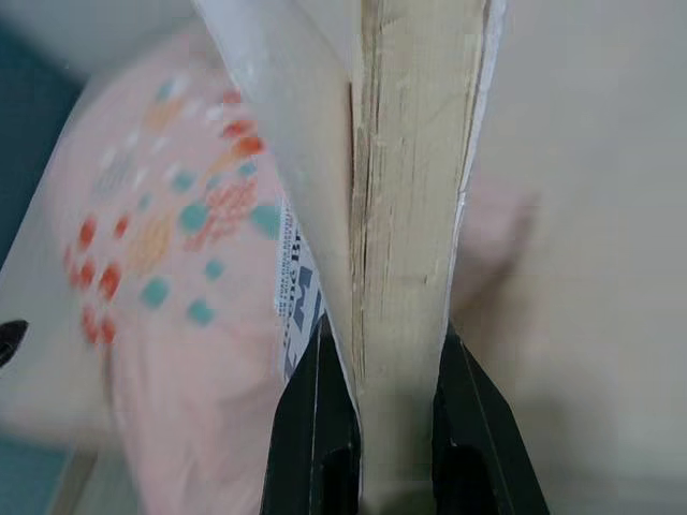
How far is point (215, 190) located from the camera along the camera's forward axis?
0.389 m

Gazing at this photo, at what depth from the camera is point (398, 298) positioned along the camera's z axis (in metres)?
0.068

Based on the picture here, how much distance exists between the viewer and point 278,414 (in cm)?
6.9

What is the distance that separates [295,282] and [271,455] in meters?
0.100

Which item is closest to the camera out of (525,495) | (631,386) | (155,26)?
(525,495)

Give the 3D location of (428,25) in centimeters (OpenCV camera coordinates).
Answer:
(1.2, -3.2, 6.1)

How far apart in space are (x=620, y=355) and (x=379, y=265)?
1.035 ft

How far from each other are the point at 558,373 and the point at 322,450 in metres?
0.310

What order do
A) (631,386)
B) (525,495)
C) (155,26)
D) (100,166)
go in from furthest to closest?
1. (155,26)
2. (100,166)
3. (631,386)
4. (525,495)

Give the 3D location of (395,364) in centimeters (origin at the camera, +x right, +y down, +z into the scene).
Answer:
(0.8, 1.8, 7.0)

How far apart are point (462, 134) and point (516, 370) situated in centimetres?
31.4

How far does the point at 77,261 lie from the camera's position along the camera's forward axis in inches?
17.39

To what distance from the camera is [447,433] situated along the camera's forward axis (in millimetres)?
67

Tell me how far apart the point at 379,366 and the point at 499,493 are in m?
0.024

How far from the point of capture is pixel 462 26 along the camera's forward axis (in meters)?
0.061

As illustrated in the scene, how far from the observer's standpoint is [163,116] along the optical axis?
1.719ft

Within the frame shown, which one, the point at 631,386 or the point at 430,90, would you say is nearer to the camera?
the point at 430,90

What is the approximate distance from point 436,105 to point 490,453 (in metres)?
0.052

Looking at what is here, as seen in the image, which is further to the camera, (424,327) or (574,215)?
(574,215)

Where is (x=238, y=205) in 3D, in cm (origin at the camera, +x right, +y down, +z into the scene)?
(-9.0, -4.0, 37.1)

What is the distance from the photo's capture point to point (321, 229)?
0.071 m

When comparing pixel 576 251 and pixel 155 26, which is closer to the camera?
pixel 576 251

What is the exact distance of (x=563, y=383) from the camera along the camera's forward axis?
0.315 m
